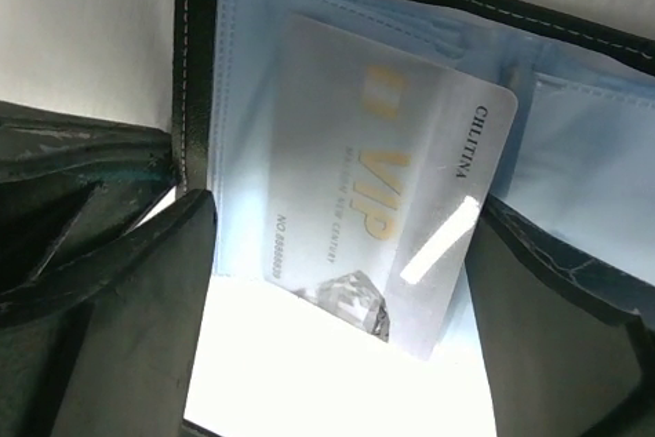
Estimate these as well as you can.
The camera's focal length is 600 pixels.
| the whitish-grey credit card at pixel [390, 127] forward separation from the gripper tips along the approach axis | 7 mm |
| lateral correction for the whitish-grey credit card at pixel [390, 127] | right: 13 mm |
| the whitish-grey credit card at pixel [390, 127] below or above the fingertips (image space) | above |
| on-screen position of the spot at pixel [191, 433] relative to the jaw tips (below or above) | below |
